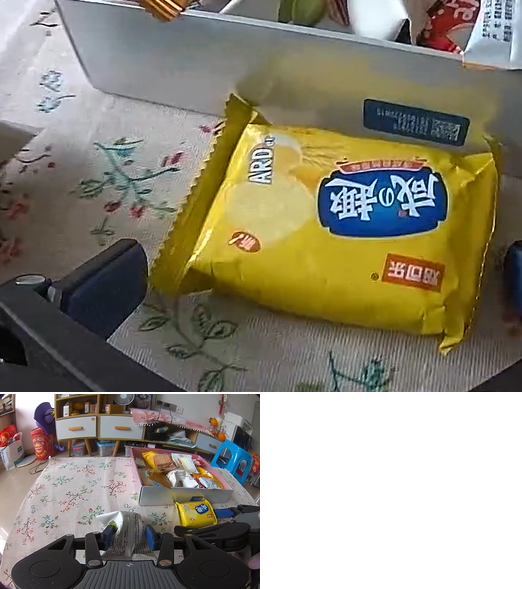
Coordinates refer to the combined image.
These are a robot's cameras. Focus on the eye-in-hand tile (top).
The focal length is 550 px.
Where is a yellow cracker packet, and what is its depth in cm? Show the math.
Pixel: (337, 228)
Endpoints: (188, 192), (484, 257)
Apparent size = sqrt((484 - 188)**2 + (257 - 192)**2) = 303 px
True size ~ 8.3 cm
Depth = focal length * true size / apparent size = 550 * 8.3 / 303 = 15.1 cm
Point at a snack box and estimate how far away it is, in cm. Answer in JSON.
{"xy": [477, 103], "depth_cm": 15.0}
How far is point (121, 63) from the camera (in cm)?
18.0
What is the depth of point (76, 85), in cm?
20.2
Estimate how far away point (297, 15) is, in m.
0.173
